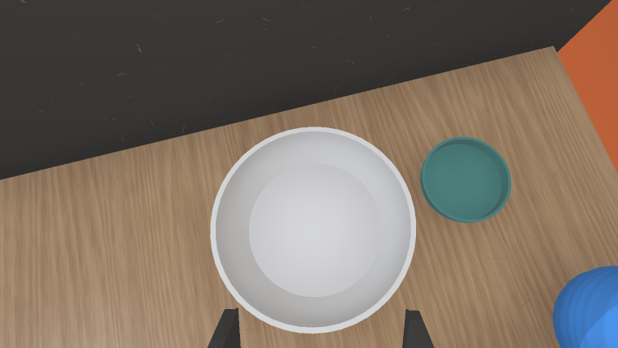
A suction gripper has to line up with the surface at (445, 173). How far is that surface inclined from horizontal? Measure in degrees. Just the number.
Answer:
0
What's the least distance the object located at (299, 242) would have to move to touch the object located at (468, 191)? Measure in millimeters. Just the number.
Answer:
21
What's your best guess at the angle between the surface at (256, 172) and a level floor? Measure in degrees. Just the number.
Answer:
55
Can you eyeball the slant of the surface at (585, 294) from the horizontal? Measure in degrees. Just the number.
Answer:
76
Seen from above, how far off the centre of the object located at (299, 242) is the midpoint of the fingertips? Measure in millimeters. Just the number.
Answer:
51
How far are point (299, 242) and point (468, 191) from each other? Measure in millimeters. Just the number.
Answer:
116
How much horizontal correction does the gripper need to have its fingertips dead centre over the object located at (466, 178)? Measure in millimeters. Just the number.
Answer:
123
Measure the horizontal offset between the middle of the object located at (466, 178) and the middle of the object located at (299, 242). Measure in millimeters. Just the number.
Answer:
103
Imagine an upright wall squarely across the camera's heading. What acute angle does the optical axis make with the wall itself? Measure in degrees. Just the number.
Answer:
16
